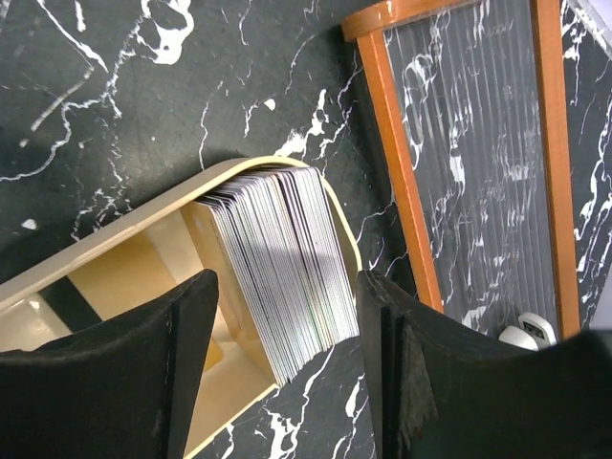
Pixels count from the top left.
<question>So how far away from us is the surface at x=455, y=349 in this picture, in centimeters?</question>
<answer>about 6.6 centimetres</answer>
<question>The surface at x=528, y=17 further away than the surface at x=394, y=127? Return a boolean.</question>
<answer>true</answer>
<question>How far does the surface at x=90, y=168 lie from the point of view of this shot, in centimeters?</question>
<answer>about 16.5 centimetres</answer>
<question>what depth is the surface at x=585, y=193 at
In centimeters, please.</question>
<answer>about 39.7 centimetres</answer>
<question>Let me know the depth of the surface at x=452, y=215. In centimeters, please.</question>
<answer>about 29.1 centimetres</answer>
